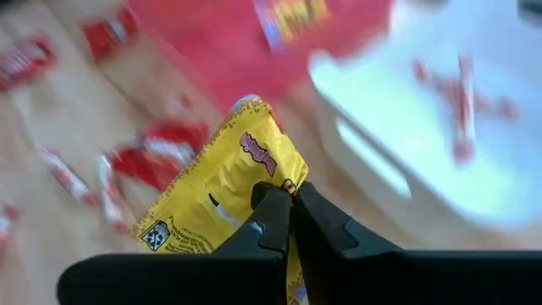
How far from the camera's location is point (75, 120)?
0.295 meters

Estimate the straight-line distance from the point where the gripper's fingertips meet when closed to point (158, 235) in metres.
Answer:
0.059

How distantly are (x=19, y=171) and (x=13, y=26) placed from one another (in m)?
0.283

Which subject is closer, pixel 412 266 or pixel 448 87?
pixel 412 266

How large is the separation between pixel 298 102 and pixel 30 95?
1.046 feet

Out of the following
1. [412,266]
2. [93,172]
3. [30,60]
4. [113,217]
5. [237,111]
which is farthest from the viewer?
[30,60]

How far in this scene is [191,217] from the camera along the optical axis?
11.2 centimetres

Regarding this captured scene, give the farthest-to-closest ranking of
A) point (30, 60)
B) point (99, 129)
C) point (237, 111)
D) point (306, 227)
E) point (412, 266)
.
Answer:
point (30, 60)
point (99, 129)
point (237, 111)
point (306, 227)
point (412, 266)

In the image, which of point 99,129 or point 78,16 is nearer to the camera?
point 99,129

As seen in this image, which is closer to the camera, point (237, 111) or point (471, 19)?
point (237, 111)

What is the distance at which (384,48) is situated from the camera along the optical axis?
0.722ft

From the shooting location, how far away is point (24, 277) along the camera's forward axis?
0.215m

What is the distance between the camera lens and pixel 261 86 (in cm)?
28.6

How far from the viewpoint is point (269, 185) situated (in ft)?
0.341

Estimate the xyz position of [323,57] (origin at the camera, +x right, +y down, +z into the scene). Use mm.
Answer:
(57, -101, 297)

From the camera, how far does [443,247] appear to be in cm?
18.8

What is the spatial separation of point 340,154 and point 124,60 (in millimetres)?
289

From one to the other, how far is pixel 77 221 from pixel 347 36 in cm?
32.2

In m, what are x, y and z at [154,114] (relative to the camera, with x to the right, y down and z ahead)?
(-0.119, -0.037, 0.285)

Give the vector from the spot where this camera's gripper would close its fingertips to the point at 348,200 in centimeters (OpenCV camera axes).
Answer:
(5.1, 2.0, 10.6)

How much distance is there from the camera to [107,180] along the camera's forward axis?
242 millimetres

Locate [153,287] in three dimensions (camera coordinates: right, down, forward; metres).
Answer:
(-0.015, 0.018, 0.036)

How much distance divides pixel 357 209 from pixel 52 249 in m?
0.248

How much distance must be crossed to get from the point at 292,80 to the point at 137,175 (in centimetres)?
17.5

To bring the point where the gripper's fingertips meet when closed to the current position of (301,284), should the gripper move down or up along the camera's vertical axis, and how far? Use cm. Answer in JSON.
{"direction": "down", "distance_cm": 3.0}

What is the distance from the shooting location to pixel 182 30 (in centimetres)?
34.7

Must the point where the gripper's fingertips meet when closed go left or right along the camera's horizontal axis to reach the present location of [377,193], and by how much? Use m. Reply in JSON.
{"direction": "right", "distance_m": 0.068}
